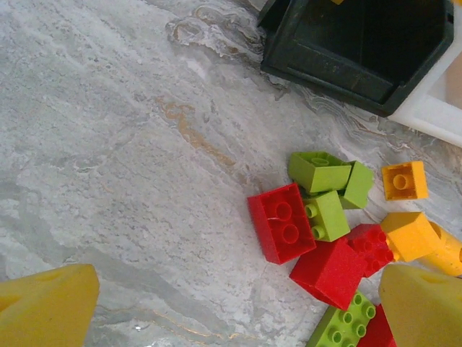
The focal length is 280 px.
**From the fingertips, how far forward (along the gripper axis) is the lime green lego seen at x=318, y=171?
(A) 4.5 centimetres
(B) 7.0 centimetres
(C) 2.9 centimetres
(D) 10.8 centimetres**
D

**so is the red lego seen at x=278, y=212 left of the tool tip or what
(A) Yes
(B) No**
B

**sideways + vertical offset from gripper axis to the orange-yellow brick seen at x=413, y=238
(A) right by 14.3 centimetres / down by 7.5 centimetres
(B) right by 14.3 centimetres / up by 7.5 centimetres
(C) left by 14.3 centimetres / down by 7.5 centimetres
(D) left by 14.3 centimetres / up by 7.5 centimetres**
A

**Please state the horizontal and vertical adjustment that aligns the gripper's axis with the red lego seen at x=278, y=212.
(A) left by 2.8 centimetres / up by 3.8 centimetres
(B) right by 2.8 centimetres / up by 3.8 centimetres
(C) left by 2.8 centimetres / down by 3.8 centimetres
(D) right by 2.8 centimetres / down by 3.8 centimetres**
D

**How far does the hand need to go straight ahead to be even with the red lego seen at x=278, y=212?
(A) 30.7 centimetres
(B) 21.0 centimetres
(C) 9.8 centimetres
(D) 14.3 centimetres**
C

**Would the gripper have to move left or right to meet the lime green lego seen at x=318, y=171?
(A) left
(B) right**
B

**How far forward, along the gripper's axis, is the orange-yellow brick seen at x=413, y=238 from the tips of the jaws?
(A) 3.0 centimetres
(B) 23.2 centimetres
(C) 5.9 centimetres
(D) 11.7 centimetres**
D

